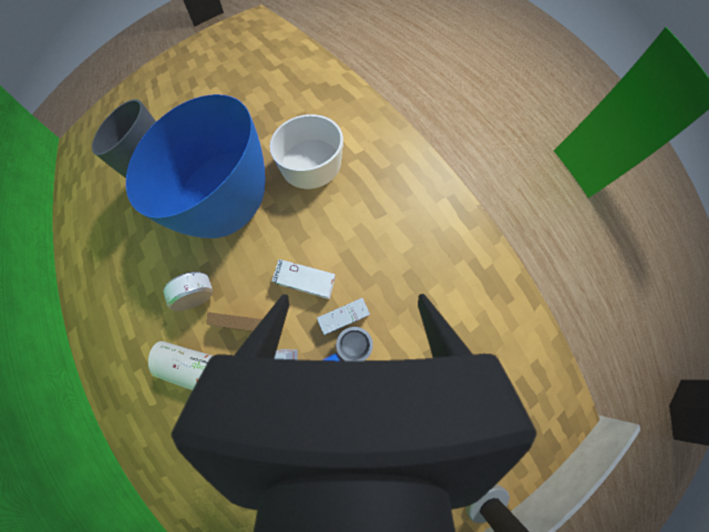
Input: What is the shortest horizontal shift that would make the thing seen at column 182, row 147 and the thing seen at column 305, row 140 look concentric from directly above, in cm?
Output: 19.0 centimetres.
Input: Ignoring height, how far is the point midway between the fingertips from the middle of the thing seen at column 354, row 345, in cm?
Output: 4.0 centimetres.
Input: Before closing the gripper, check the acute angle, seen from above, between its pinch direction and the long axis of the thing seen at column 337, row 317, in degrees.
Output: 24 degrees.
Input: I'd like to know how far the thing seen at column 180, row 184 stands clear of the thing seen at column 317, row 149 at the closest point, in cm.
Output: 1.5 centimetres.
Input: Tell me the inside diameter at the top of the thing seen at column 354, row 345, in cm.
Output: 4.5 centimetres.
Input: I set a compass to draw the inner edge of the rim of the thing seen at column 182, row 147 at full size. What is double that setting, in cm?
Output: 23.1 centimetres.
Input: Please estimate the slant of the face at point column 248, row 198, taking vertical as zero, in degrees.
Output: 9 degrees.
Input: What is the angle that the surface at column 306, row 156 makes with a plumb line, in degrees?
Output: 90 degrees.
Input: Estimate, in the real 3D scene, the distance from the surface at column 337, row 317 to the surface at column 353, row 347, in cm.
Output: 5.8 centimetres.
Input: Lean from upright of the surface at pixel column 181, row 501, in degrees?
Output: 90 degrees.
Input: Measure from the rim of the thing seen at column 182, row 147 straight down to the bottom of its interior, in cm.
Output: 15.3 centimetres.
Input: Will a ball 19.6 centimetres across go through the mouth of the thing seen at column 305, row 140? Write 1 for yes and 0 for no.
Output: 0
